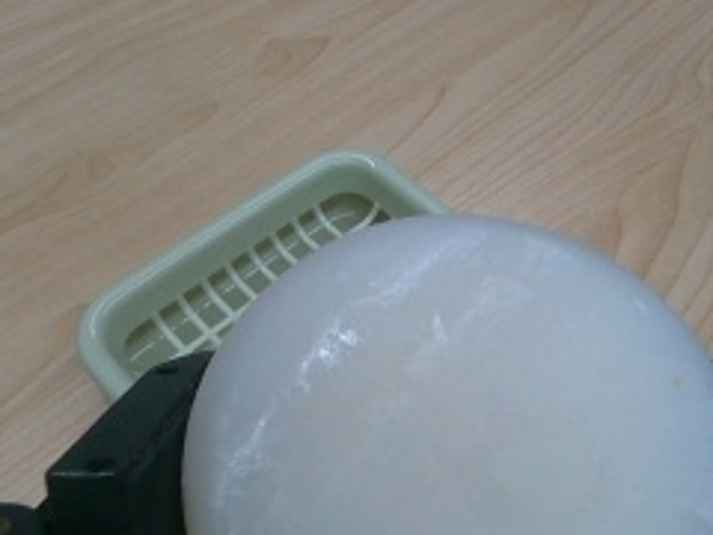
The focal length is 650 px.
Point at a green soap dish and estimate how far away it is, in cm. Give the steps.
Pixel: (158, 319)
Endpoints: (84, 358), (400, 173)
Size in the image = sqrt((400 - 84)**2 + (358 - 173)**2) = 366 px
Actual size ~ 11.9 cm
Distance from the camera = focal length * actual size / size in the image = 650 * 11.9 / 366 = 21.1 cm
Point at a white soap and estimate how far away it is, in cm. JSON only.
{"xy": [470, 482], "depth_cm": 5.8}
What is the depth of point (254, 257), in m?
0.22
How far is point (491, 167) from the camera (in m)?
0.27
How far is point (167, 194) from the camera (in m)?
0.26
